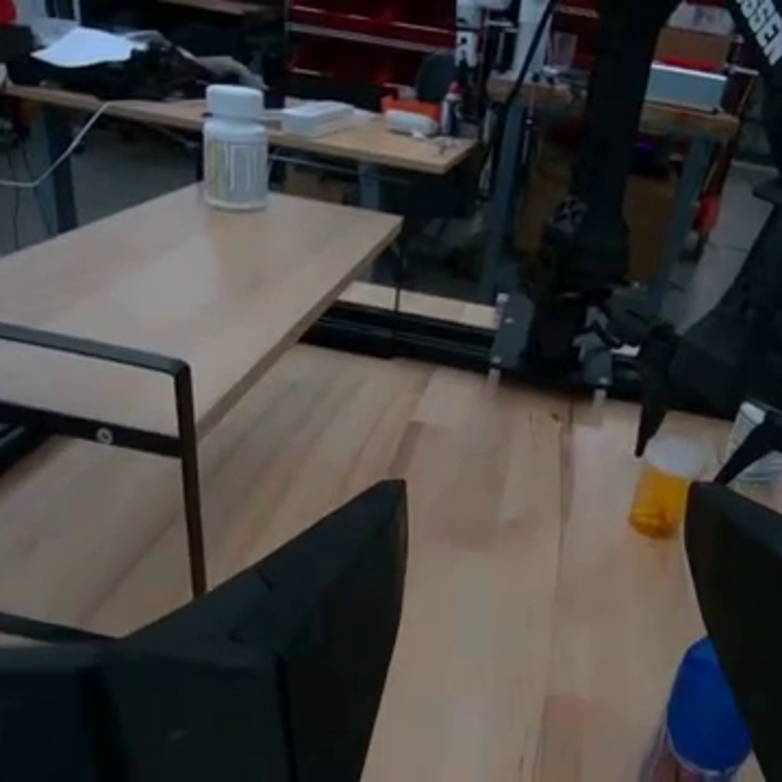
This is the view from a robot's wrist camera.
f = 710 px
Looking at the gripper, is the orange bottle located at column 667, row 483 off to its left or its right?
right
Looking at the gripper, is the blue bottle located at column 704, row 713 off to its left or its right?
right
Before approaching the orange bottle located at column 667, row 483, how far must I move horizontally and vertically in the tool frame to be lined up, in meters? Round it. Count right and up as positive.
[0.11, -0.17]
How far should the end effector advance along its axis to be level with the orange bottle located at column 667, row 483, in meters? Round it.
0.35
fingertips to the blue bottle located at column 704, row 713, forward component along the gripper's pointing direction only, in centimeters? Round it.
14
